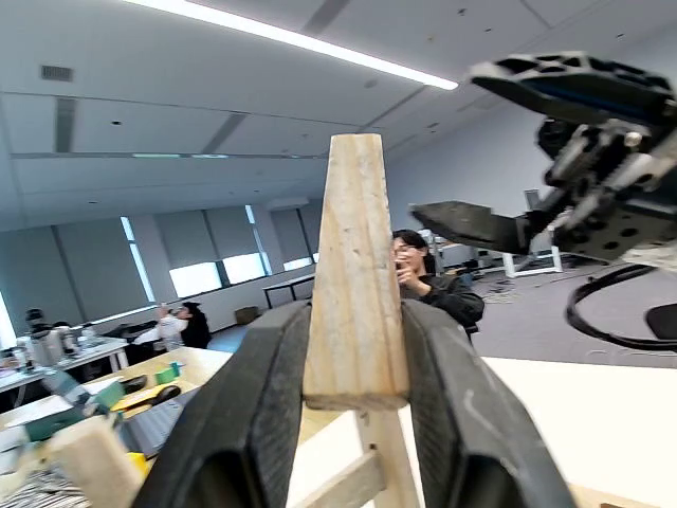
Estimate how far the surface at column 340, row 339 lies from the surface at column 641, row 161 in the physical scene. [cm] A rough figure will do. Tell me briefly. -> Close to 16 cm.
Estimate how far the surface at column 331, row 201 lies from the surface at column 589, row 420 in the physical scene. [cm] A rough figure will do. Tell me briefly. -> Close to 48 cm.
Estimate how far the surface at column 439, row 300 lies from the surface at column 551, row 131 in the physical scene. [cm] A rough figure will do. Tell me briefly. -> Close to 100 cm.
Depth reading at the surface at column 551, row 131, in cm? A rough figure will do. Tell me briefly. -> Approximately 19 cm.
Seen from the camera, which is farther off, the surface at column 589, row 420 or the surface at column 340, row 339? Answer in a sentence. -> The farther one is the surface at column 589, row 420.
How far from the camera would you say the surface at column 331, row 201 is, in cm? A rough figure will do. Tell me briefly. -> About 13 cm from the camera.
